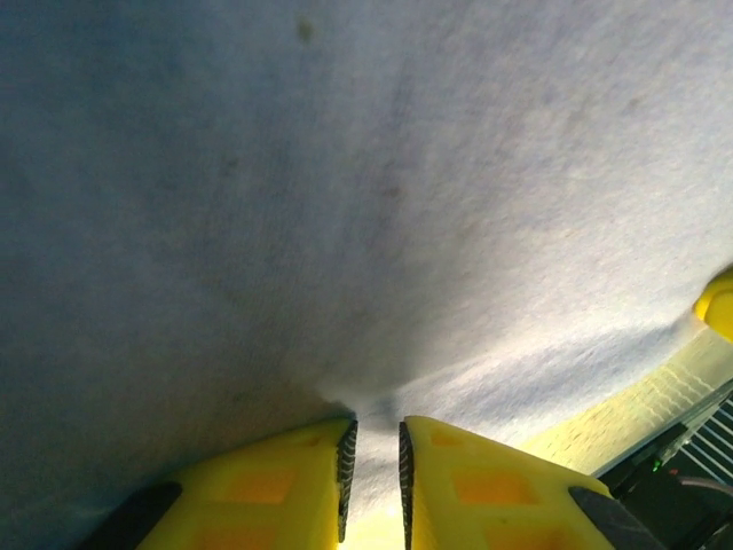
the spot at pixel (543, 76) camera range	0.07 m
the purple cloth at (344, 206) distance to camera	0.06 m
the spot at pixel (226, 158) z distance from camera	0.05 m
